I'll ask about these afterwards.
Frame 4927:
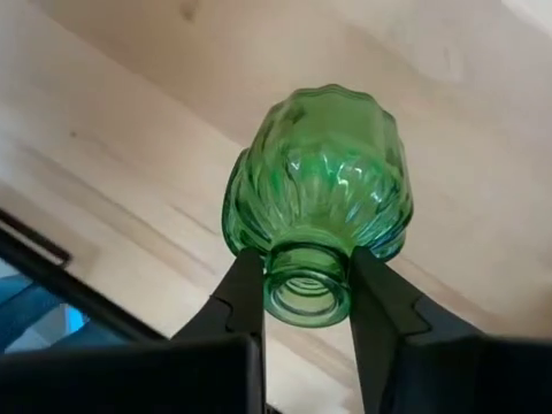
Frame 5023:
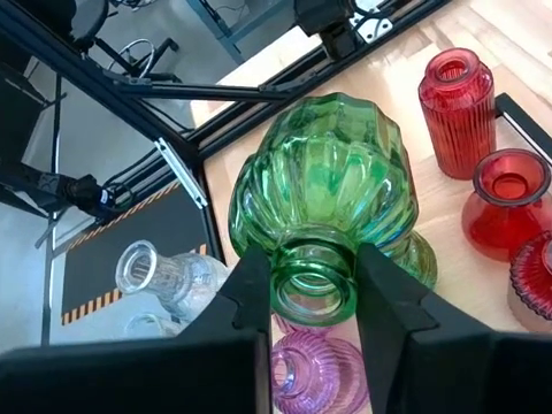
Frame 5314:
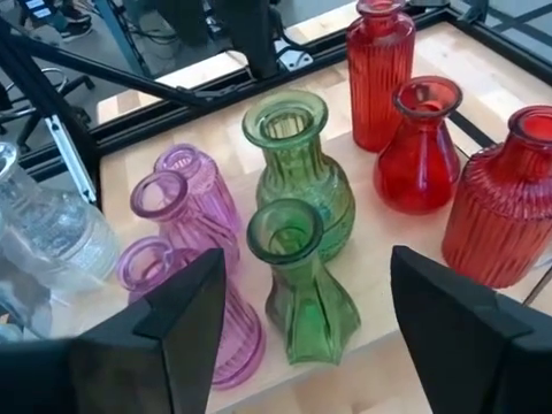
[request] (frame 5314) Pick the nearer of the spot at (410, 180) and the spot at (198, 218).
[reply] The spot at (198, 218).
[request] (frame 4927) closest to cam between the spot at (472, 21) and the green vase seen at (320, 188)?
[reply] The green vase seen at (320, 188).
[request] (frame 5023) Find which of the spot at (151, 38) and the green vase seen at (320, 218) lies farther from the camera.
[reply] The spot at (151, 38).
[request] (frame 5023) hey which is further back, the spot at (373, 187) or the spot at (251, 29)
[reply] The spot at (251, 29).
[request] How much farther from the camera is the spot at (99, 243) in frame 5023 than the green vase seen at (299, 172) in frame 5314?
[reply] 186.8cm.
